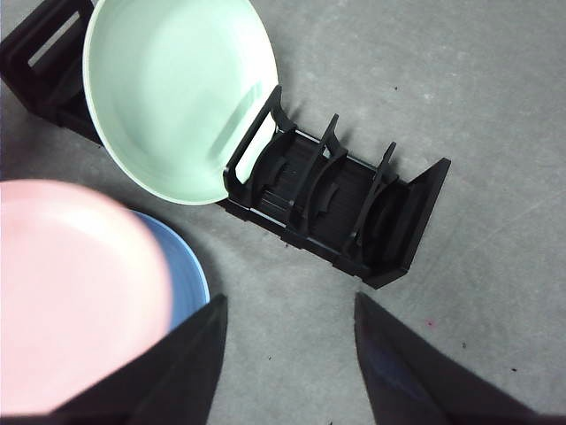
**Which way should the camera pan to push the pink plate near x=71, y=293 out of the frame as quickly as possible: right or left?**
right

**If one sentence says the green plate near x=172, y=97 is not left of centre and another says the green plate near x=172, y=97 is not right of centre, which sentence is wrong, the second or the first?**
the first

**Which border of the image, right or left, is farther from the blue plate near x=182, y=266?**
right

